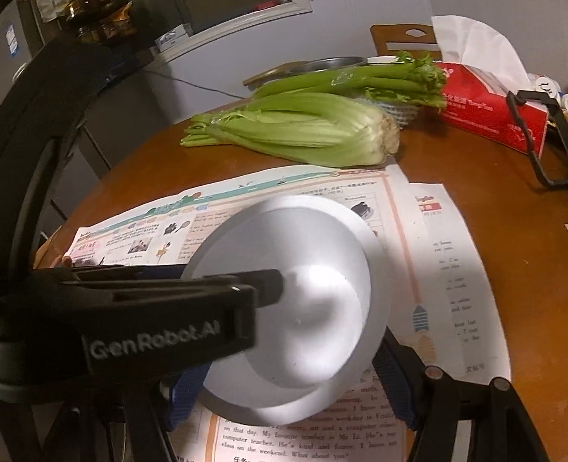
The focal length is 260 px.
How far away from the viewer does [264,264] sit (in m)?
0.148

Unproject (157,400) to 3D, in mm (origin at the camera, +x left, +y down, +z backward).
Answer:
(41, 52, -59)

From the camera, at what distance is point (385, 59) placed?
413mm

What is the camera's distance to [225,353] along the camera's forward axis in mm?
62

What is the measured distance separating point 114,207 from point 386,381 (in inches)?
18.67

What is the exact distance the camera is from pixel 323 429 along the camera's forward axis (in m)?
0.098

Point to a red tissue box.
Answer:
(494,111)

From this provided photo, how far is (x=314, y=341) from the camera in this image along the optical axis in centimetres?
12.5

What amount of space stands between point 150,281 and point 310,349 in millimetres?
89

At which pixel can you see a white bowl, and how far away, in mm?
(296,297), 141 mm

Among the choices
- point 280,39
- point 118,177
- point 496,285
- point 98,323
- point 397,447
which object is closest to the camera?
point 98,323

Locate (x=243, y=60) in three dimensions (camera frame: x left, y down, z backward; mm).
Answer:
(213, -875, -1072)

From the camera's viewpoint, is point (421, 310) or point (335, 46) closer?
point (421, 310)

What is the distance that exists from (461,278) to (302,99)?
0.230 meters

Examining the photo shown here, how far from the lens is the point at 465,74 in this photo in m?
0.210

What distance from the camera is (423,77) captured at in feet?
0.583

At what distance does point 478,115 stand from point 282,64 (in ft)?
3.651

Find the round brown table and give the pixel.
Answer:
[502,181]

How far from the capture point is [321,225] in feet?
0.419
